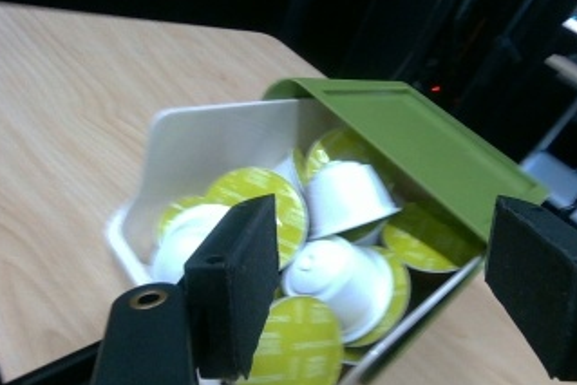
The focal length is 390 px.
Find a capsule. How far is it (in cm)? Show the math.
Position in the image: (342, 194)
Edges: (311, 205), (381, 182)
Size in pixels = √((381 - 311)² + (205 - 182)²) = 74 px
Physical size ≈ 3.7 cm
Depth = focal length × physical size / size in pixels = 390 × 3.7 / 74 = 19.5 cm
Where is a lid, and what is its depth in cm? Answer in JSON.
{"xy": [415, 143], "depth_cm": 22.9}
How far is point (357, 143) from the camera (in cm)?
23.4
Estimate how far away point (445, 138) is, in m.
0.266
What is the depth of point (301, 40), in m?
1.513
